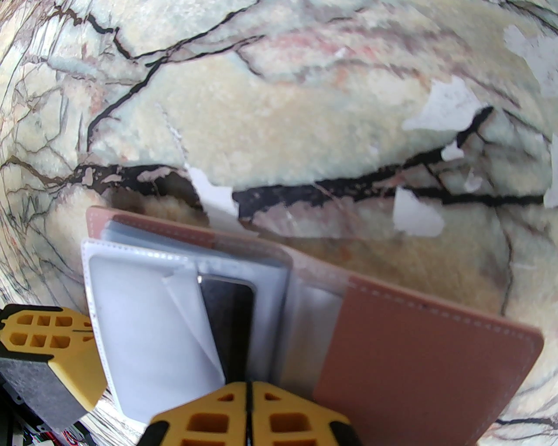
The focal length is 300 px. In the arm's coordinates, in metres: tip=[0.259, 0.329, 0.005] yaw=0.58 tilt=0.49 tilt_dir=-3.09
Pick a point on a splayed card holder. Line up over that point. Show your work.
Splayed card holder: pixel (419, 369)
Going straight down, the gripper lands at: (264, 362)
Error right in the picture ≈ 0.047 m
Error up in the picture ≈ 0.021 m (measured in the arm's xy plane; from this camera angle, the point appears below the landing spot)
Picture right, in the arm's axes = (cos(yaw), sin(yaw)) = (cos(0.58), sin(0.58)) = (0.836, 0.548)
Picture up, in the arm's axes = (-sin(yaw), cos(yaw)) = (-0.548, 0.836)
Move = error right × picture right + error up × picture up = 0.047 × (0.836, 0.548) + 0.021 × (-0.548, 0.836) = (0.028, 0.043) m
Target = tip + move = (0.259, 0.329) + (0.028, 0.043) = (0.287, 0.372) m
Distance to move = √(0.028² + 0.043²) = 0.051 m
Lined up to begin with (within 0.02 m)? 0.051 ≥ 0.02, so no
